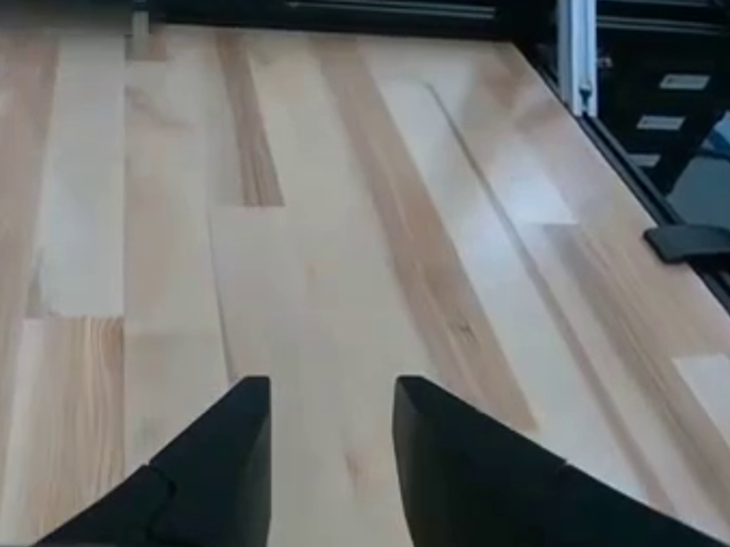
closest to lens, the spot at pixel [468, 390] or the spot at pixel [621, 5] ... The spot at pixel [468, 390]
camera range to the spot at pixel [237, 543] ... 6.9cm
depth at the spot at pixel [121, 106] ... 42.8cm
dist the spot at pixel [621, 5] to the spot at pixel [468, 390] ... 48.5cm
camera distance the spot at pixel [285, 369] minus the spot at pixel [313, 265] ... -5.4cm
